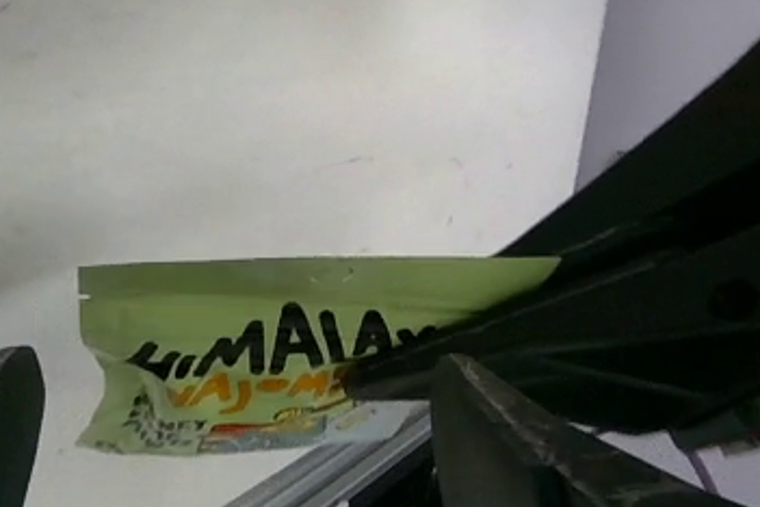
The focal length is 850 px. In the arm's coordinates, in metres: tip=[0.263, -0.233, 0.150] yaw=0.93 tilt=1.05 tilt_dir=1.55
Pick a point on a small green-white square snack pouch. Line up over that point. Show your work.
Small green-white square snack pouch: at (224, 354)
Where the gripper would land: (111, 330)
Offset right in the image ~ 0.018 m
Offset up in the image ~ -0.008 m
Image right, in the arm's axes = (cos(yaw), sin(yaw)) = (cos(0.93), sin(0.93)) = (0.598, 0.802)
Image up, in the arm's axes = (-sin(yaw), cos(yaw)) = (-0.802, 0.598)
Move = offset right * image right + offset up * image up = 0.018 * (0.598, 0.802) + (-0.008) * (-0.802, 0.598) = (0.017, 0.010) m
New position = tip + move = (0.263, -0.233) + (0.017, 0.010) = (0.280, -0.223) m
Length of the move = sqrt(0.017**2 + 0.010**2) = 0.01972 m
Lined up before the move (within 0.02 m)? 0.01972 < 0.02, so yes
